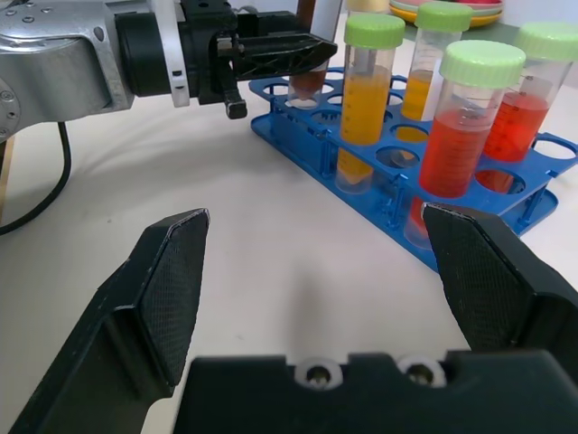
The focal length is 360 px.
Looking through the camera, the spot at (108, 228) is about 245 mm away.
The Euclidean distance from the spot at (181, 259) to the spot at (189, 200) measures 193 mm.
Looking through the camera, the spot at (215, 316) is about 192 mm away.
The distance between the lens and the spot at (181, 259) is 82 mm.
Comparing the spot at (189, 200) and the spot at (336, 300), the more distant object is the spot at (189, 200).
Out of the spot at (121, 226) and the spot at (130, 171), the one further from the camera is the spot at (130, 171).
